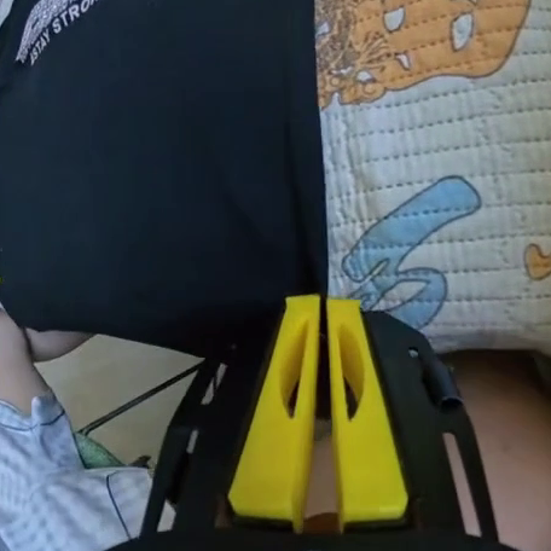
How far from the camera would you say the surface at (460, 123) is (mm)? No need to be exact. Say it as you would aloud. One hundred nineteen millimetres.
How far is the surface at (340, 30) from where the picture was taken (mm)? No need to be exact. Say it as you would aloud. One hundred forty-six millimetres.
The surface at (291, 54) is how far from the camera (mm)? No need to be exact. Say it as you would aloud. One hundred fifty-nine millimetres.
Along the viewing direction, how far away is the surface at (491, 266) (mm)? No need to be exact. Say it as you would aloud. One hundred nineteen millimetres.
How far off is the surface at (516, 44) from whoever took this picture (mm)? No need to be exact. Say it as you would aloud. One hundred millimetres.
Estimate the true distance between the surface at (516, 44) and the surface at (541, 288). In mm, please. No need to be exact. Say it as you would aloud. One hundred five millimetres.
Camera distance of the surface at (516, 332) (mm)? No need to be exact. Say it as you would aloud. One hundred nineteen millimetres.
